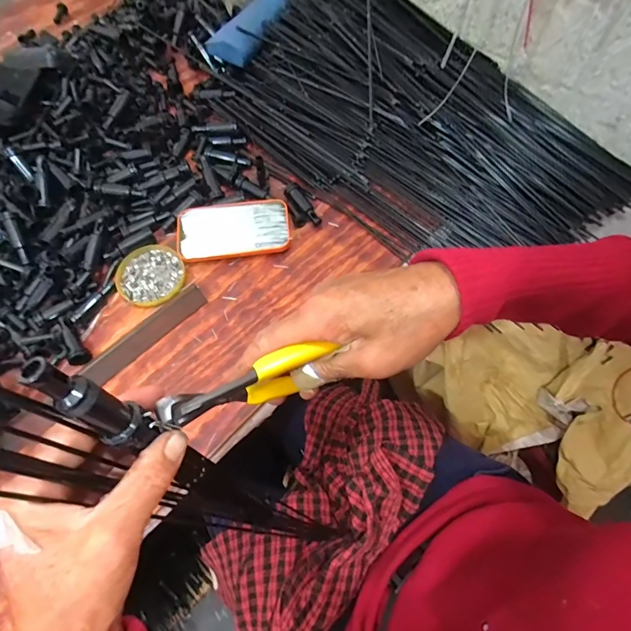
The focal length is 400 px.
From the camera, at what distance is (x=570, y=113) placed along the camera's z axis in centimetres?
55.0

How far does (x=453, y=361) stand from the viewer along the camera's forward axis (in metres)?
0.695

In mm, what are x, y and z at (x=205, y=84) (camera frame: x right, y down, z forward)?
(-175, -369, 632)

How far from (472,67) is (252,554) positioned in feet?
2.406

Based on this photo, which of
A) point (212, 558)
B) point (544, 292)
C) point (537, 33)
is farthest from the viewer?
point (212, 558)

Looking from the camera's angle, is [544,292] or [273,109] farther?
[273,109]

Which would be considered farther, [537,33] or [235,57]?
[235,57]

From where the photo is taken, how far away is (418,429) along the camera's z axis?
1.859 ft

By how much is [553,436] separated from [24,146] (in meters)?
0.941

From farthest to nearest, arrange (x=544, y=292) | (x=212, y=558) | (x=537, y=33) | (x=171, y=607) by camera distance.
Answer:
(x=171, y=607)
(x=212, y=558)
(x=537, y=33)
(x=544, y=292)

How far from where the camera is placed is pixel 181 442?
0.233 metres

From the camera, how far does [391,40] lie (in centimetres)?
57.7

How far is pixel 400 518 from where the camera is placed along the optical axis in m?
0.520

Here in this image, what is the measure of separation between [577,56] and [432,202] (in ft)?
0.809

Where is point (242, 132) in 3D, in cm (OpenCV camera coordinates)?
(-10.8, -27.0, 58.5)

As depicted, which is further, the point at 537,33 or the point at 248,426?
the point at 537,33

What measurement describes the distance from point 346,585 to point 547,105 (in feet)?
2.227

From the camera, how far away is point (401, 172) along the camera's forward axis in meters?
0.556

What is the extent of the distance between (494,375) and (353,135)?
1.623 ft

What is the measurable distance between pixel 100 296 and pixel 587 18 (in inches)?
26.41

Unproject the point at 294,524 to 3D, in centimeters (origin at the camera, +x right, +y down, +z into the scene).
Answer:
(-2.9, 28.6, 54.3)

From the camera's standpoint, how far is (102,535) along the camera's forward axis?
0.622ft

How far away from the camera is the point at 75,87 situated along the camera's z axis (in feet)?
1.974
